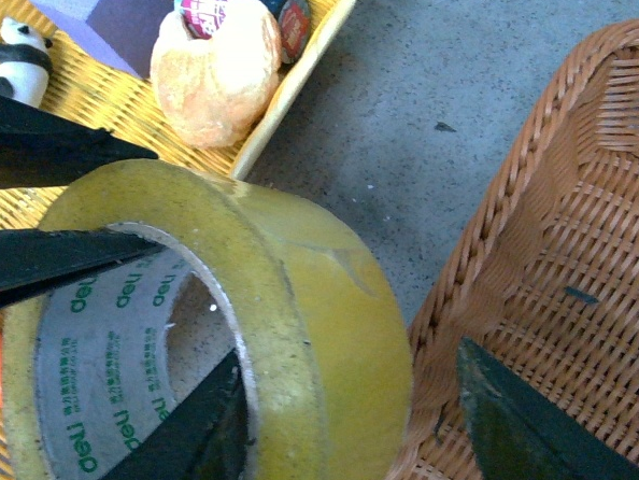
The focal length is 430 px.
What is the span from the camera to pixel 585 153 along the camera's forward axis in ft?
0.783

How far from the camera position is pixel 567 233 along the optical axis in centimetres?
23.4

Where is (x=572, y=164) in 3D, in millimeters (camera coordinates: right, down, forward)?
(137, -41, 233)

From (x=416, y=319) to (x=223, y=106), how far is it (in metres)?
0.158

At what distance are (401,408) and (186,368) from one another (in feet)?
0.662

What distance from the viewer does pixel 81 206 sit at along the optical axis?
0.108 m

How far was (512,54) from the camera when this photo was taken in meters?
0.281

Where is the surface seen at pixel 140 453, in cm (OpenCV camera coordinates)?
(-2.7, 3.2, 6.2)

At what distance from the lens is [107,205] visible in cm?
10.4

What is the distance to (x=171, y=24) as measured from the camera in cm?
27.2

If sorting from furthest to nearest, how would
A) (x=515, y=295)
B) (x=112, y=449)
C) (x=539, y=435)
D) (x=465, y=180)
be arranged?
(x=465, y=180) → (x=515, y=295) → (x=112, y=449) → (x=539, y=435)

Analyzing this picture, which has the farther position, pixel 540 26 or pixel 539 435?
pixel 540 26

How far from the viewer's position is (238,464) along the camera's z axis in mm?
82

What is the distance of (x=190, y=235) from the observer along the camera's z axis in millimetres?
91

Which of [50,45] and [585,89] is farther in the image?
[50,45]

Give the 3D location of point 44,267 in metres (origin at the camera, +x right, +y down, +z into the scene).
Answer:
(-0.058, 0.006, 0.088)

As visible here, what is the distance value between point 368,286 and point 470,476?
0.167 m

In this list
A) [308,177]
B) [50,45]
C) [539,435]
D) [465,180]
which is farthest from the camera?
[50,45]

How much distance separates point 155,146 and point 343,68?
0.146 metres

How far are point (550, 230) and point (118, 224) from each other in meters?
0.221

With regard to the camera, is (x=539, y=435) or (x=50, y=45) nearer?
(x=539, y=435)

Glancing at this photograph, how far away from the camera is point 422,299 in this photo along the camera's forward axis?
0.827ft

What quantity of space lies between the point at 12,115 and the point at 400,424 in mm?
114
